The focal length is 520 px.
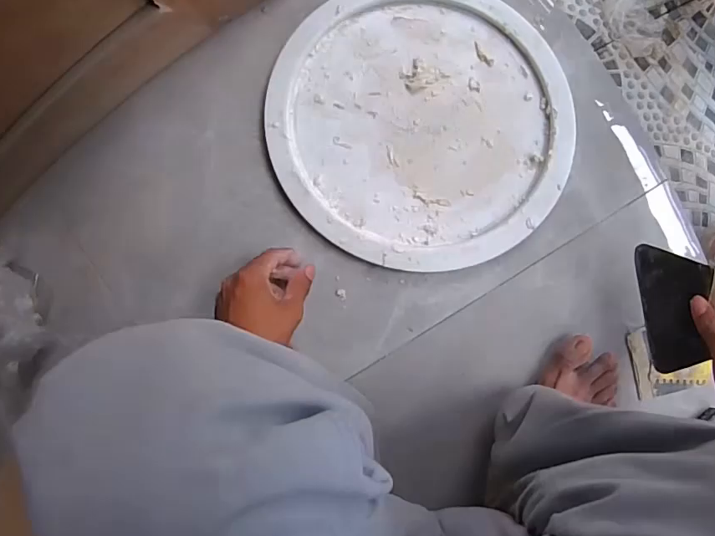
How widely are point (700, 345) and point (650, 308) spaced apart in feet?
0.20

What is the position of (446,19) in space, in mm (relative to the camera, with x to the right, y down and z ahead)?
(91, -251, 465)

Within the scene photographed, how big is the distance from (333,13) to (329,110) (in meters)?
0.10

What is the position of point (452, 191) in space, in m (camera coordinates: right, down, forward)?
(0.093, -0.077, 0.497)

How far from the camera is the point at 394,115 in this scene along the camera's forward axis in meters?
0.49

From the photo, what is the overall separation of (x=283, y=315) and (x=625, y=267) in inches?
13.77

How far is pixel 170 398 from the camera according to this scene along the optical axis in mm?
153

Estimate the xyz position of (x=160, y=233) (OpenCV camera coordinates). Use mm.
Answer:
(-217, -44, 545)

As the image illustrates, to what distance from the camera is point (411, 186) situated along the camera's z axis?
50.1 cm

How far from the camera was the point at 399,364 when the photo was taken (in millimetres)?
541

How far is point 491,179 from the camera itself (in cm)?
49.2

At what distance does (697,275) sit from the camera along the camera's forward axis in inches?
14.87

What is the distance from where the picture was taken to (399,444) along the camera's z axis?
1.759 ft

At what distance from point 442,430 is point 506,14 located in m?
0.44

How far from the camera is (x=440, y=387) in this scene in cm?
53.2

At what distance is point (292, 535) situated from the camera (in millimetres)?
173

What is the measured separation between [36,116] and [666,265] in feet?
1.98
